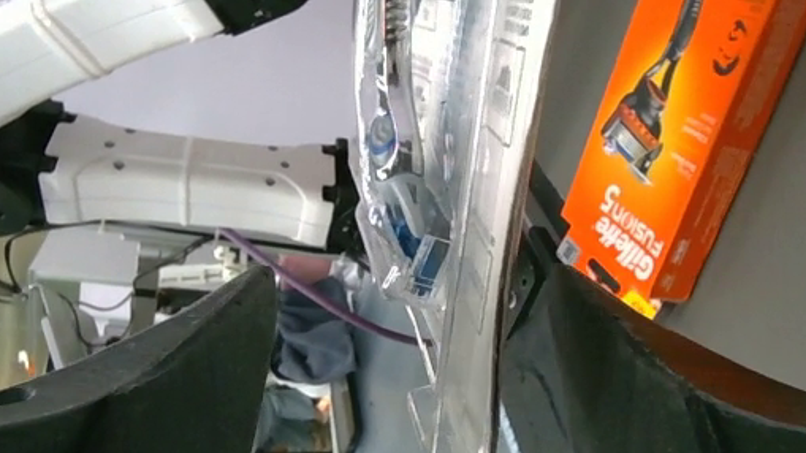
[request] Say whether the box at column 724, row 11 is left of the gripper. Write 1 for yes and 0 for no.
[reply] 0
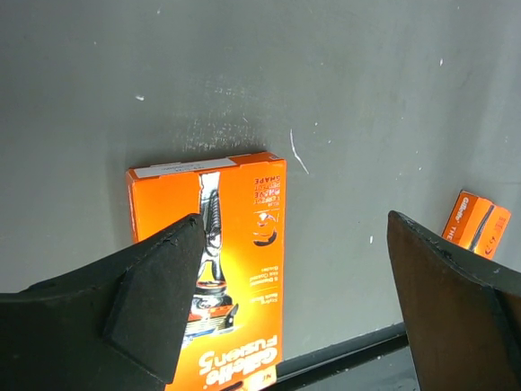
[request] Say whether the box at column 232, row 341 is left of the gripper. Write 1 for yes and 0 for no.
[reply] 1
